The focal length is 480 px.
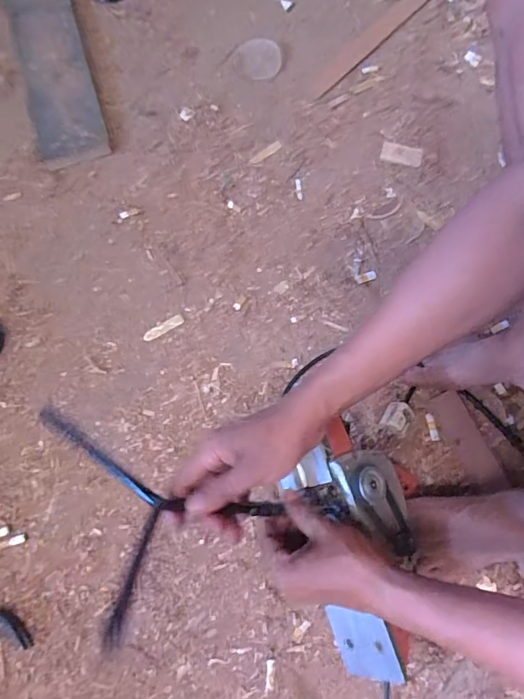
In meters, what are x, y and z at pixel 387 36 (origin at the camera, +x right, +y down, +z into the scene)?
(0.238, -0.584, 0.900)

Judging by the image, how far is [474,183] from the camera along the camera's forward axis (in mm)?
758

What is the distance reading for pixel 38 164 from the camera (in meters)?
0.815

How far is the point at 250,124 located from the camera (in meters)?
0.830

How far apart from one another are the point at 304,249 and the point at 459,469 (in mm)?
385

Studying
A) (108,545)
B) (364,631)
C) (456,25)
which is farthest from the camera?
(456,25)

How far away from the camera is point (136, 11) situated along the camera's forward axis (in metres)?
0.953

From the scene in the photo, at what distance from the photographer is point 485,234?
1.054 feet

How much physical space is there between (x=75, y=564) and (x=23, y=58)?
847mm

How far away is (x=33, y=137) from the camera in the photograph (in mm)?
832

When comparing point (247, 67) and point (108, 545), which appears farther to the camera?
point (247, 67)

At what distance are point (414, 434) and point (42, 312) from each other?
0.556m

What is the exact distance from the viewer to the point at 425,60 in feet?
2.874

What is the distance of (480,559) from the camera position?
0.502 metres

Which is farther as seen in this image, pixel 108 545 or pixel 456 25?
pixel 456 25

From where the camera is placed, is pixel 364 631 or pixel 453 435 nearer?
pixel 364 631

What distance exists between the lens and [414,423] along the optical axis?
2.039 ft

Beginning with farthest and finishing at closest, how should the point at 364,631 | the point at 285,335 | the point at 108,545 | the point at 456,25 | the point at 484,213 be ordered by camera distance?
the point at 456,25 > the point at 285,335 > the point at 108,545 > the point at 364,631 > the point at 484,213

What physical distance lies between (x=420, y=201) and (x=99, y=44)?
66.0 centimetres

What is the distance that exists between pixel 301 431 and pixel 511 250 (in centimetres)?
20.1

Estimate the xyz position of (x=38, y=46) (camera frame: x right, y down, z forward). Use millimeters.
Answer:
(-391, -531, 888)

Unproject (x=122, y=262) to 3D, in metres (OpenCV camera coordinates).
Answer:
(-0.211, -0.132, 0.752)

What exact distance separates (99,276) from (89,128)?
0.264 meters
